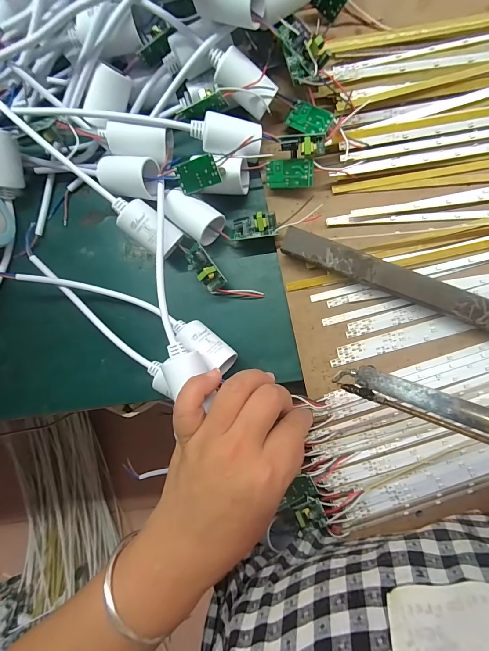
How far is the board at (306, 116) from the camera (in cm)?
25.6
